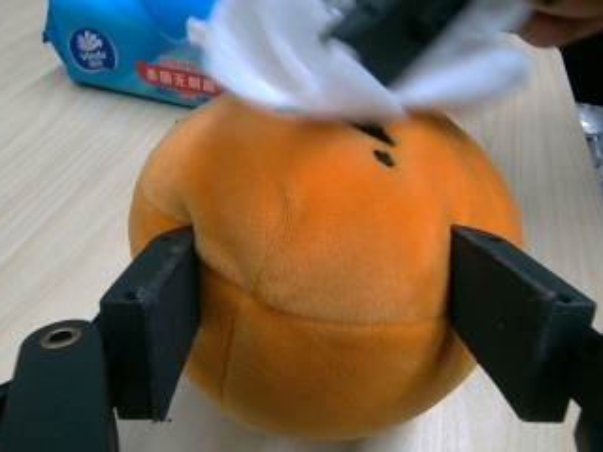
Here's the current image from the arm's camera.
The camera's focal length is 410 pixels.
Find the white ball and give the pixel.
not in view

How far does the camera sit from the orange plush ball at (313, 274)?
approximately 7.9 cm

